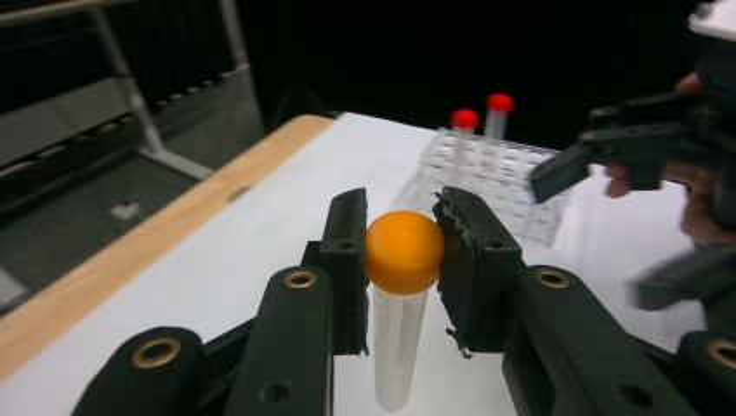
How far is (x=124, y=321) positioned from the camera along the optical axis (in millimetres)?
347

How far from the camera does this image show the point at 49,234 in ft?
4.51

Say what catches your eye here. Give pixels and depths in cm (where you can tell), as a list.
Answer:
- clear rack (499,177)
- orange cap (403,252): 9.0 cm
- tube (398,345)

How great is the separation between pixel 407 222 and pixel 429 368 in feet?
0.80

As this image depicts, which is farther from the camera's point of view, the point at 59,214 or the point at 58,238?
the point at 59,214

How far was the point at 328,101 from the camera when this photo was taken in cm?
146.1

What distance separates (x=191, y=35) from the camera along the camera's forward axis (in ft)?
7.16

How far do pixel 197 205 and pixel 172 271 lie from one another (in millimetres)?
137

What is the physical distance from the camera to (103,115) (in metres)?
1.53

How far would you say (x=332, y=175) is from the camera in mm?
519

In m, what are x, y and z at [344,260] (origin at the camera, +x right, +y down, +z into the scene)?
(-0.005, 0.011, 0.077)

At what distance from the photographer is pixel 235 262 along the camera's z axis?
400 millimetres

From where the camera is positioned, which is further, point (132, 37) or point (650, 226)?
point (132, 37)

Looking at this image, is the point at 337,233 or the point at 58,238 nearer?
the point at 337,233

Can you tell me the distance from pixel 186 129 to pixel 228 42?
78.2cm

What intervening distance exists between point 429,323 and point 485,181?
16.8cm

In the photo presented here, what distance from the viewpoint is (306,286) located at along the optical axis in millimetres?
69

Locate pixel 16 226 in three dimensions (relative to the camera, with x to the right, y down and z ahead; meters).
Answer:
(-1.329, 0.065, 1.415)
